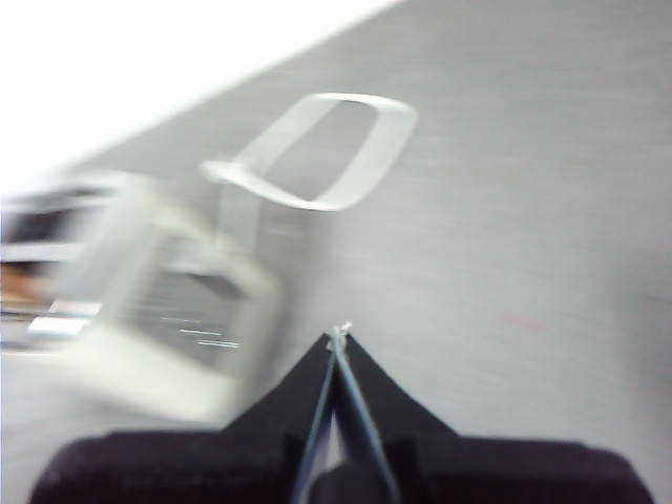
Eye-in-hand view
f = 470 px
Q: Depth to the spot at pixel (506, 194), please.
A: 40.5 cm
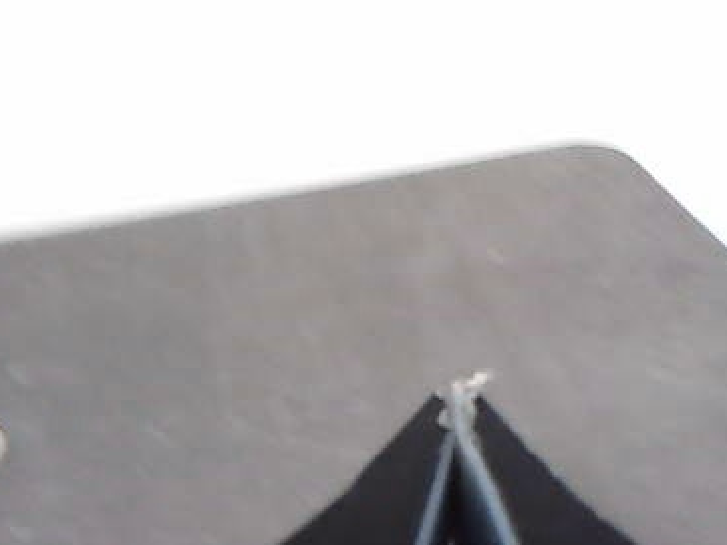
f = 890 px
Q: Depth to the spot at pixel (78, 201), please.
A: 79.5 cm
